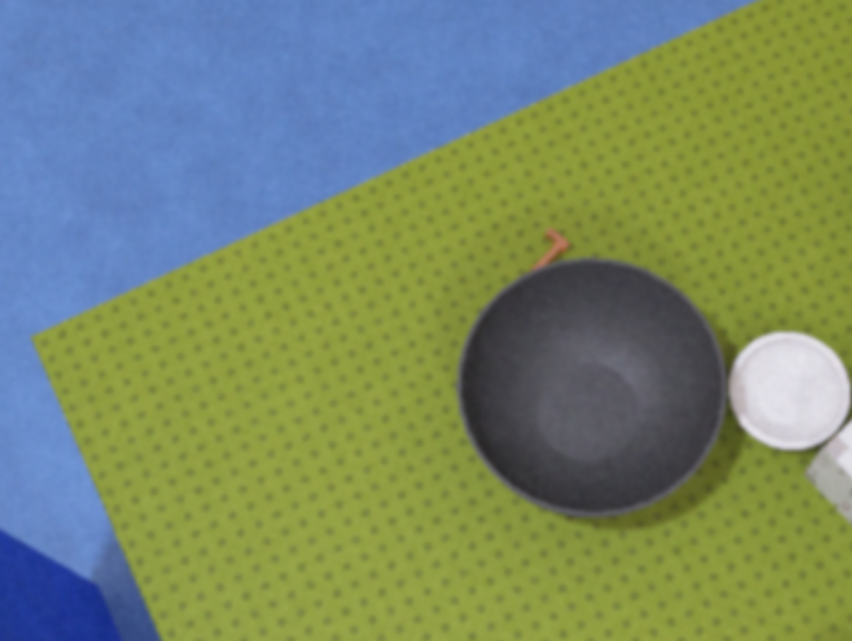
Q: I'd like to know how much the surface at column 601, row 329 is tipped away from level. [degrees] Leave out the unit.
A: 42
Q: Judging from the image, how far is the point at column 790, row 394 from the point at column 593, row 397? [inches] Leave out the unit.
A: 6
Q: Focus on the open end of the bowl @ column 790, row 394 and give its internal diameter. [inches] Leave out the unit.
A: 3
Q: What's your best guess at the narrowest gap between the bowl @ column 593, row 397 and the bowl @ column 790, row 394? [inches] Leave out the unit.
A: 1
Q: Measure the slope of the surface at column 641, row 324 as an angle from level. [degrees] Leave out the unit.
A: 52
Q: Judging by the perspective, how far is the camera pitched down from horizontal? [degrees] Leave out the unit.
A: 70
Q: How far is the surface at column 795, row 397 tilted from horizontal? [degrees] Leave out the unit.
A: 0
